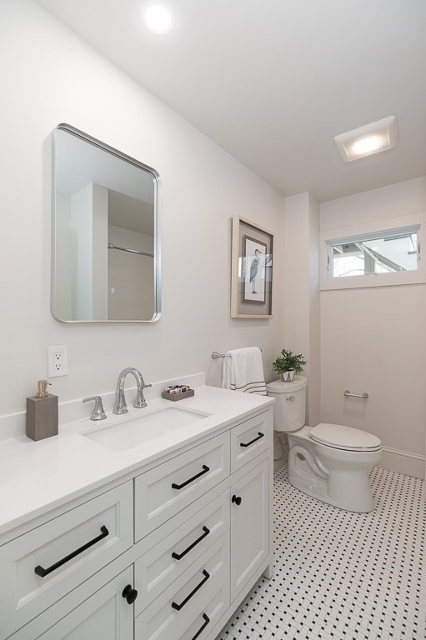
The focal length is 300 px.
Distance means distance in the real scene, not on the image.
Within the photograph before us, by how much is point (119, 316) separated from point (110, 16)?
3.78ft

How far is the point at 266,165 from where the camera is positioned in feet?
7.31

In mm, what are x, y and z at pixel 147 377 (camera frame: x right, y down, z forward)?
(-319, 284, 1490)

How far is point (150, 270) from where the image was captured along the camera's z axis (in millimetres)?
1510

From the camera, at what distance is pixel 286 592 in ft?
4.67

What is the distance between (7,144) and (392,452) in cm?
315

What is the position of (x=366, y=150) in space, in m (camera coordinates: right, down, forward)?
(1.01, -1.12, 2.01)

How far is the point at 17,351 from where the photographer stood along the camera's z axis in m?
1.04

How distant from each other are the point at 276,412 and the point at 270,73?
2.05 m

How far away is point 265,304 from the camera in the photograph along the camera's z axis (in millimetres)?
2402

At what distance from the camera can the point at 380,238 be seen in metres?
2.66

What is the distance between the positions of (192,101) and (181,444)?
1.66 m

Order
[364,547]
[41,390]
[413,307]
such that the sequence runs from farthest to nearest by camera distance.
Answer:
[413,307], [364,547], [41,390]

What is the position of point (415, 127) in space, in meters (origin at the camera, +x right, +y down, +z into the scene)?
(1.19, -1.13, 1.79)

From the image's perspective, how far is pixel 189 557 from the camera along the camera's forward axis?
102cm

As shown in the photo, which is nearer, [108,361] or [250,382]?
[108,361]

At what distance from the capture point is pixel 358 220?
2.69 meters

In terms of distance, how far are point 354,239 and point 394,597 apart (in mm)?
2474

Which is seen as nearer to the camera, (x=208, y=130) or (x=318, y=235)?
(x=208, y=130)

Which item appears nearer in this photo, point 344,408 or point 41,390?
point 41,390

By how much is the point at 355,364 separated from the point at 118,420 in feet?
7.31

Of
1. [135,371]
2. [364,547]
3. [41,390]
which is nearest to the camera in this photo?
[41,390]

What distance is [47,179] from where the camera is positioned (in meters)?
1.12
